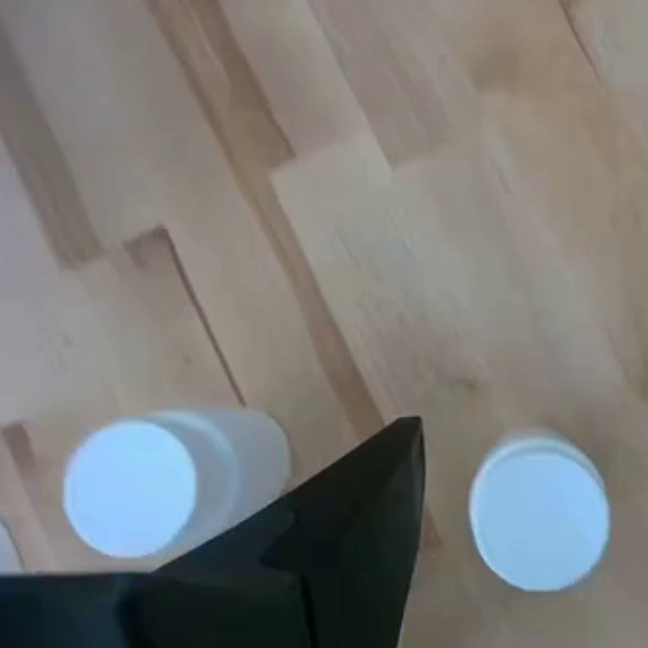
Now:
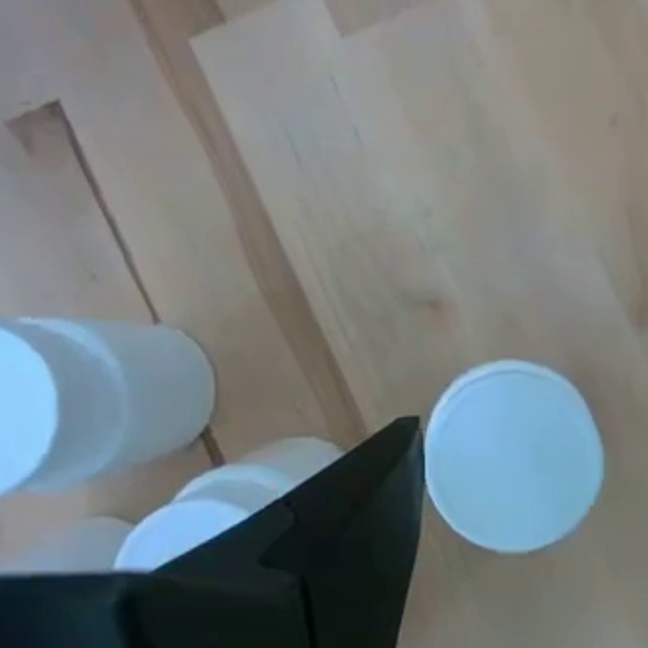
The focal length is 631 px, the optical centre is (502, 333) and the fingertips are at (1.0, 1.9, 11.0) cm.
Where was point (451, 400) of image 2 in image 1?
[493, 473]
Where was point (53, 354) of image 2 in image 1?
[192, 446]
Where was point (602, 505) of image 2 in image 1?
[613, 553]
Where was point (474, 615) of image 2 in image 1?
[511, 647]
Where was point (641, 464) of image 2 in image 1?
[646, 514]
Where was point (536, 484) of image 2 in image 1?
[560, 535]
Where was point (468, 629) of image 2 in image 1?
out of view
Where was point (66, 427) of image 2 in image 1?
[199, 502]
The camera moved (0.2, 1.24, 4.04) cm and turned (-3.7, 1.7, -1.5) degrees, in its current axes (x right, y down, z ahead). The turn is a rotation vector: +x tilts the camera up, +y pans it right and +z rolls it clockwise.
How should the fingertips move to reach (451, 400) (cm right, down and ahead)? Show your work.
Same point in image 1: (493, 473)
Lens distortion: small
With the camera's turn undone = (493, 473) rotated by (3.7, -1.7, 1.5) degrees = (471, 430)
Disparity in y = 430 - 400 = 30 px
Pixels from centre = 430 - 333 = 97 px
Depth = (focal length * move down - pixels from centre * move ahead) / disparity = (631 * 1.24 - 97 * 4.04) / 30 = (782.44 - 391.88) / 30 = 390.56 / 30 = 13.0 cm
Right of the camera = (x - centre x) * depth / focal length = (451 - 502) * 13.0 / 631 = -1.1 cm
Down from the camera = (y - centre y) * depth / focal length = (400 - 333) * 13.0 / 631 = 1.4 cm
Offset = (right, down, depth) - fingertips = (-1.1, 1.4, 13.0) - (1.0, 1.9, 11.0) = (-2.1, -0.5, 2.0) cm
Would closing now pinch that exact spot? no
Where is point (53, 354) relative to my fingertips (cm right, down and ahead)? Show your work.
Same point in image 1: (192, 446)
Lens distortion: small
With the camera's turn undone = (192, 446) rotated by (3.7, -1.7, 1.5) degrees = (169, 397)
Disparity in x = 169 - 53 = 116 px
Pixels from centre = 169 - 502 = -333 px
Depth = (focal length * move right - pixels from centre * move ahead) / disparity = (631 * 0.2 - (-333) * 4.04) / 116 = (126.2 - (-1345.32)) / 116 = 1471.52 / 116 = 12.7 cm
Right of the camera = (x - centre x) * depth / focal length = (53 - 502) * 12.7 / 631 = -9.0 cm
Down from the camera = (y - centre y) * depth / focal length = (354 - 333) * 12.7 / 631 = 0.4 cm
Offset = (right, down, depth) - fingertips = (-9.0, 0.4, 12.7) - (1.0, 1.9, 11.0) = (-10.0, -1.5, 1.7) cm
Would closing now pinch that exact spot? no
